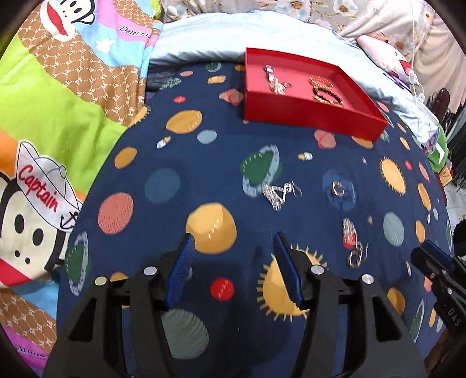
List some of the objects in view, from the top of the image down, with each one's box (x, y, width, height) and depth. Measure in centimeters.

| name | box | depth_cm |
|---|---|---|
| red box | [244, 48, 144, 93] | 20.0 |
| gold bracelet | [310, 76, 23, 15] | 33.1 |
| gold ring | [331, 181, 14, 16] | 18.8 |

